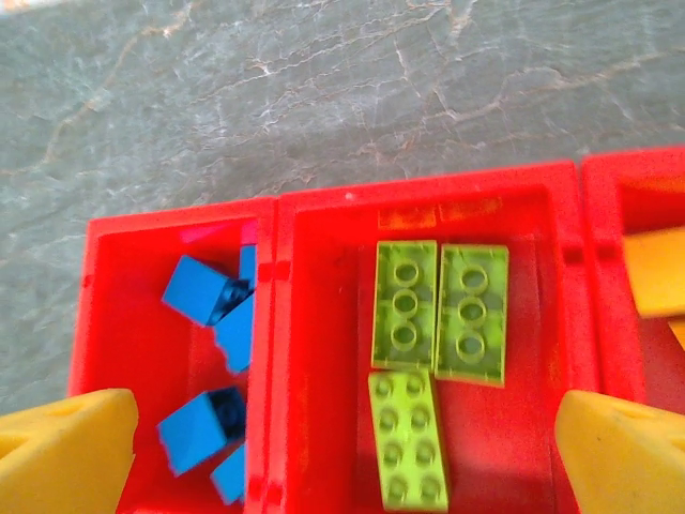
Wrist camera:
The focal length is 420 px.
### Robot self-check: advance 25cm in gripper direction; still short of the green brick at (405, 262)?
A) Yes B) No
B

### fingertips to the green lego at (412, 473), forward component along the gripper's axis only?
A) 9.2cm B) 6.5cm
B

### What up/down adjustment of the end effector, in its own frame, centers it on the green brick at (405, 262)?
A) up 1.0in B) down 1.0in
B

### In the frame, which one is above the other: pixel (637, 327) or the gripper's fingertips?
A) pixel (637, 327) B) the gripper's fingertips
A

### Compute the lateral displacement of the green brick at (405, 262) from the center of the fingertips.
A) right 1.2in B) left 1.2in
A

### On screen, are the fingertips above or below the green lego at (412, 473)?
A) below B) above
B

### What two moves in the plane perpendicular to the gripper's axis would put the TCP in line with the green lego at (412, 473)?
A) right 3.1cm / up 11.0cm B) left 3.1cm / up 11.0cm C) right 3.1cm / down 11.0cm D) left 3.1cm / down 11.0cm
C

